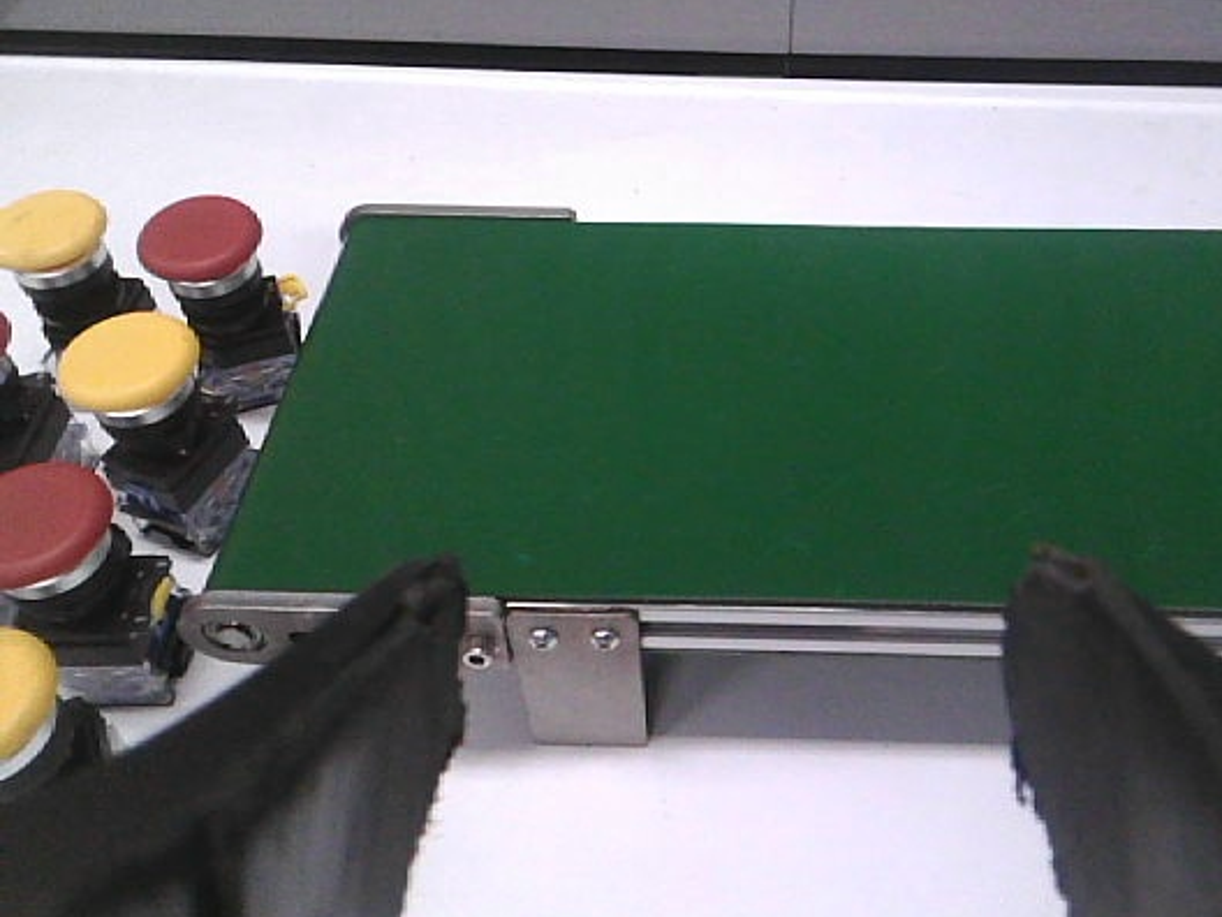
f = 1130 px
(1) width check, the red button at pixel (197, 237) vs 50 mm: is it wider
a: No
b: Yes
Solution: a: No
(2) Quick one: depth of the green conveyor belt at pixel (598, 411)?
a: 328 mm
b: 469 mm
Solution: a: 328 mm
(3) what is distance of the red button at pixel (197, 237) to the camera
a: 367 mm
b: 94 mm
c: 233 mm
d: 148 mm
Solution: a: 367 mm
